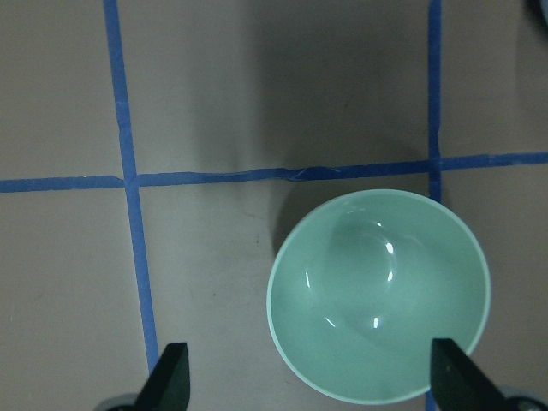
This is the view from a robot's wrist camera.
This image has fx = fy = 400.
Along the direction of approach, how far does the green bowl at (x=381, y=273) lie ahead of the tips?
16.6 cm
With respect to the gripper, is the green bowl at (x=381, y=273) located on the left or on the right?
Right
